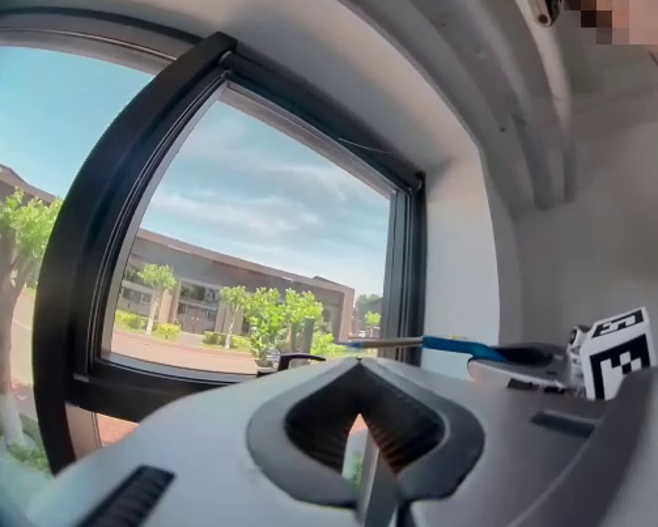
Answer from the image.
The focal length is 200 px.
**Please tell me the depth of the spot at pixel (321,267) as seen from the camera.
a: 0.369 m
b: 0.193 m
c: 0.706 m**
c

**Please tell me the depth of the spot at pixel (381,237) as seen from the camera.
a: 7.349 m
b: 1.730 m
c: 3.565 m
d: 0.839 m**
d

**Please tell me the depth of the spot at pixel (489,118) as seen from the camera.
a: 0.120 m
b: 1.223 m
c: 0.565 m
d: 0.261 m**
c

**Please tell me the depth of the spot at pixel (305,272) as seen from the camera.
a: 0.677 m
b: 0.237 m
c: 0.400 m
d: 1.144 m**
a

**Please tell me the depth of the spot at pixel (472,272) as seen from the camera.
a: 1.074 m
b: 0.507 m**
b

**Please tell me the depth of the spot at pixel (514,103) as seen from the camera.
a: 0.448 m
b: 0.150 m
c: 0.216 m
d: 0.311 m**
a

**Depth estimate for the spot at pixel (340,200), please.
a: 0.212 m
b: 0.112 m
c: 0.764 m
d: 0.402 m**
c

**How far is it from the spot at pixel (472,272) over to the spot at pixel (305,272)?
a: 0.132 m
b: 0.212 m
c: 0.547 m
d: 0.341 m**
c

